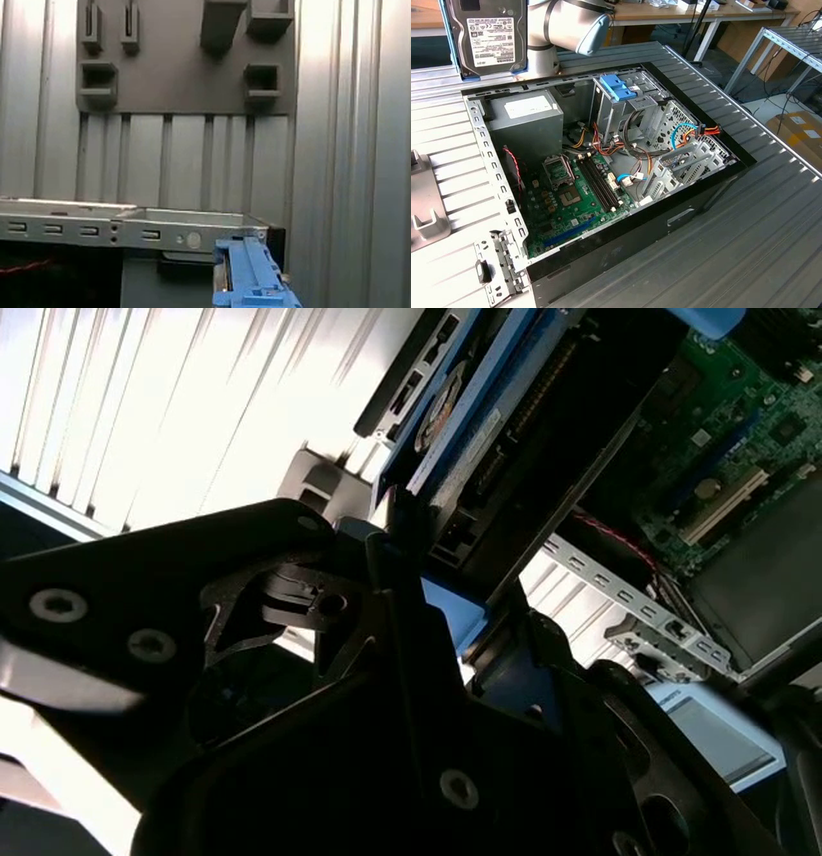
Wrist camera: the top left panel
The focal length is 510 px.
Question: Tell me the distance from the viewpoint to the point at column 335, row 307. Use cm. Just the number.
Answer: 49

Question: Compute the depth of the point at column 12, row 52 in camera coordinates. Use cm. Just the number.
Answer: 49

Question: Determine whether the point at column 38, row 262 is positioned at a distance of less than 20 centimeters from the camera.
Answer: No

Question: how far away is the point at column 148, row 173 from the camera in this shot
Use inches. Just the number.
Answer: 19

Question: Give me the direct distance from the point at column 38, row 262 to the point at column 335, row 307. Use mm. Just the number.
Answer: 293

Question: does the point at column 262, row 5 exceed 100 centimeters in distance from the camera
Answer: No

